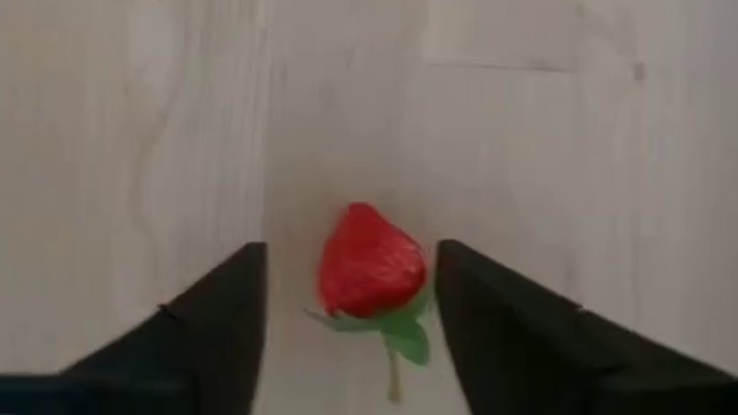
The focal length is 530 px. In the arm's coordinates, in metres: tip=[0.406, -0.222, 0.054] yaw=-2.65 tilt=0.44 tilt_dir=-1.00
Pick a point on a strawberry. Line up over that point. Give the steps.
Strawberry: at (374, 290)
Going straight down, the gripper lands at: (342, 252)
Gap right in the image ~ 0.009 m
Gap up in the image ~ -0.009 m
Image right, in the arm's axes = (cos(yaw), sin(yaw)) = (cos(-2.65), sin(-2.65)) = (-0.882, -0.472)
Image up, in the arm's axes = (-sin(yaw), cos(yaw)) = (0.472, -0.882)
Move = gap right * image right + gap up * image up = 0.009 * (-0.882, -0.472) + (-0.009) * (0.472, -0.882) = (-0.012, 0.004) m
Goal = tip + move = (0.406, -0.222) + (-0.012, 0.004) = (0.394, -0.218) m
Length of the move = sqrt((-0.012)**2 + 0.004**2) = 0.013 m
Lined up already (within 0.02 m)? 0.013 < 0.02, so yes
